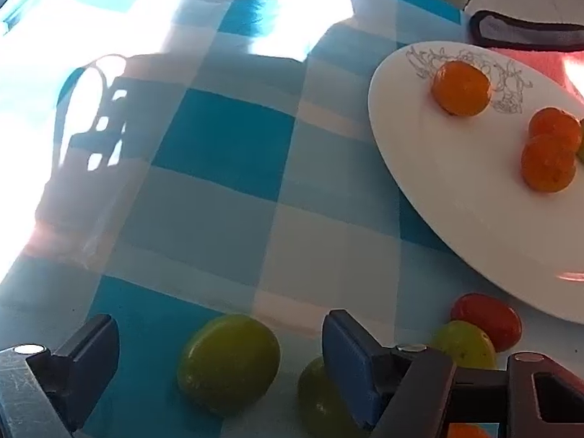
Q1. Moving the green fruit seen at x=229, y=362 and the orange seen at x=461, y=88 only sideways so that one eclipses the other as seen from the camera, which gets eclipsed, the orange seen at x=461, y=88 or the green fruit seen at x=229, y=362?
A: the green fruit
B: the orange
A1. B

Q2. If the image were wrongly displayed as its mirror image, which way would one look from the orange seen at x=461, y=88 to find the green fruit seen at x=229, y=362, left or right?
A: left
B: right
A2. B

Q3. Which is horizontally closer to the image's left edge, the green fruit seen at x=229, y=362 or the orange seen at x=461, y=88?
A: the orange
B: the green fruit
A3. B

